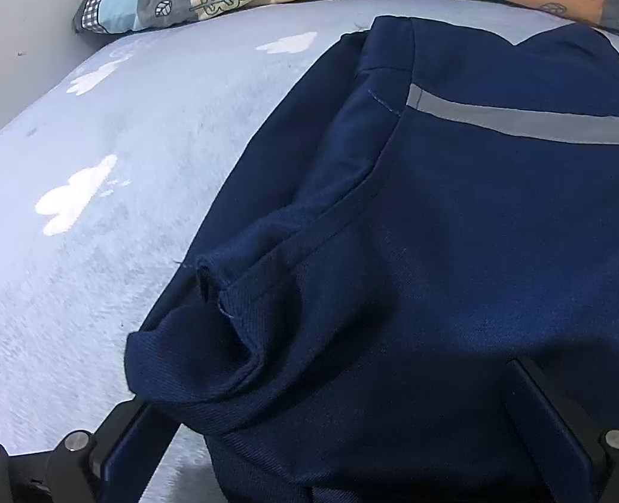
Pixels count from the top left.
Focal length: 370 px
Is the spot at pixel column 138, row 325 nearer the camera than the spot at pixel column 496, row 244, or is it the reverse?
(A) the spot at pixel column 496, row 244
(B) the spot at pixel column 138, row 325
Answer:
(A)
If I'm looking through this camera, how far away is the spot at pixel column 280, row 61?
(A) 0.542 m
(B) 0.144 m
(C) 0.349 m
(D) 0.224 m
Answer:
(C)
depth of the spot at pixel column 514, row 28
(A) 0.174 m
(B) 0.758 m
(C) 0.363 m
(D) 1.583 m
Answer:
(C)
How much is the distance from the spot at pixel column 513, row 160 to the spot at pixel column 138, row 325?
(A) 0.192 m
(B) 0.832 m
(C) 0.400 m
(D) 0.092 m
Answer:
(A)
